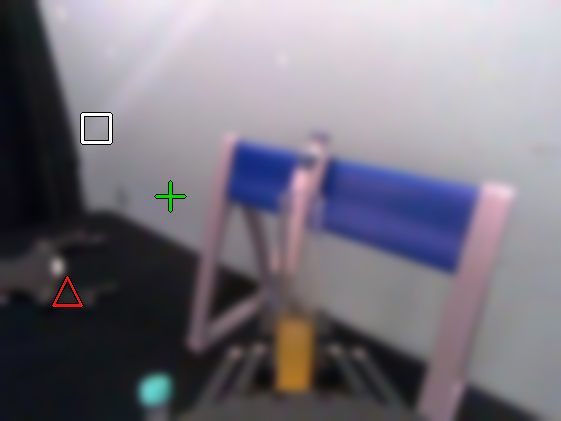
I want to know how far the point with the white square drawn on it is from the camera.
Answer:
82.0 cm.
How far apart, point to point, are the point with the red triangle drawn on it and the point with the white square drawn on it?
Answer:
57.3 cm.
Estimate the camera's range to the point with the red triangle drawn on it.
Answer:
36.7 cm.
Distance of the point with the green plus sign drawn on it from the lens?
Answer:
71.1 cm.
